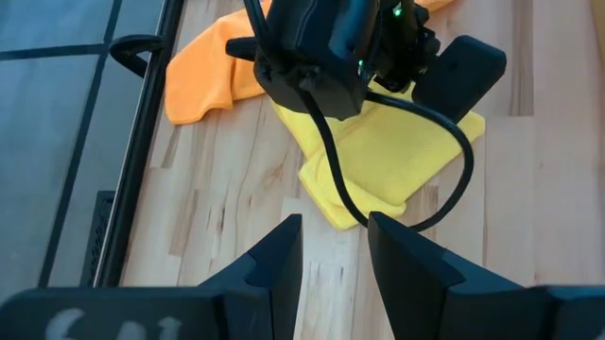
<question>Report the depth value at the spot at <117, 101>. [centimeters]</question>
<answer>~173.8 centimeters.</answer>
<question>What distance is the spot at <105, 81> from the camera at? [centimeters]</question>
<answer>~180.7 centimeters.</answer>
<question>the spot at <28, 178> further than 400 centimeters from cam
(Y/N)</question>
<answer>N.</answer>
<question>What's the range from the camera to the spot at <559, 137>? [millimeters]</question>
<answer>~300 millimeters.</answer>
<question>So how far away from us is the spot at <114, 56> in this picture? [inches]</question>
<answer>~19.0 inches.</answer>
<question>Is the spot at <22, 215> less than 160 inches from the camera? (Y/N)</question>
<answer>Y.</answer>
